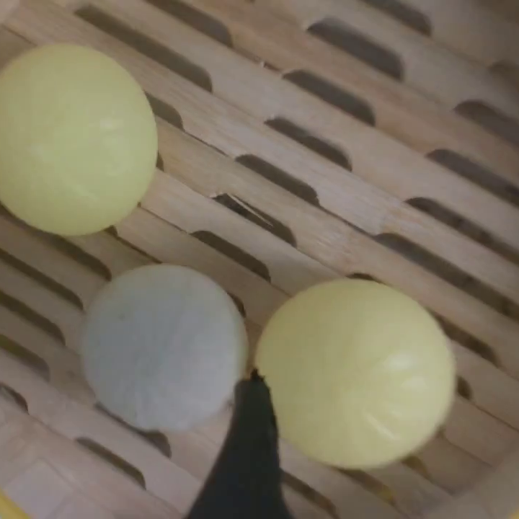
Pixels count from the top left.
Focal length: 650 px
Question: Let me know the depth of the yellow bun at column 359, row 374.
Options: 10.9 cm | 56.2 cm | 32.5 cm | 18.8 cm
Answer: 18.8 cm

